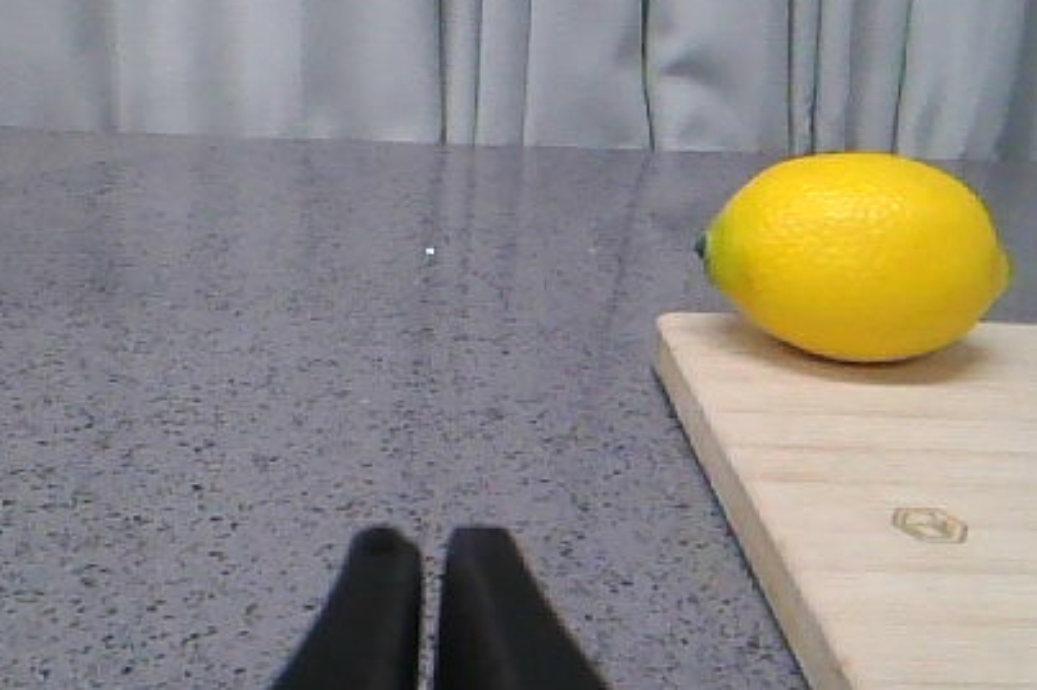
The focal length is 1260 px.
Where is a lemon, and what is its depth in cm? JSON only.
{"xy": [863, 257], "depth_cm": 36.6}
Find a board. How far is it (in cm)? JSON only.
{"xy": [994, 529], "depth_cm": 30.5}
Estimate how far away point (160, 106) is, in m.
0.729
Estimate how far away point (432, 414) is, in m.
0.394
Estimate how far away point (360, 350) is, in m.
0.440
